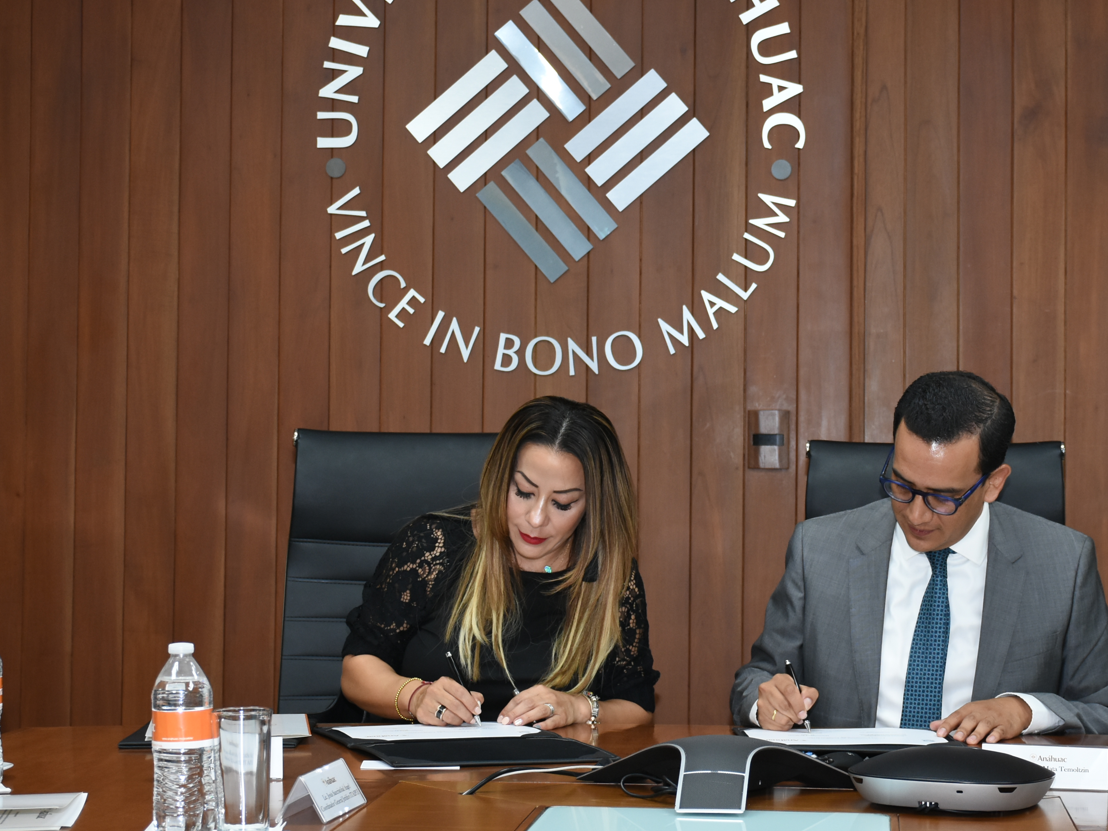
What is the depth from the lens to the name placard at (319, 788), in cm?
270.8
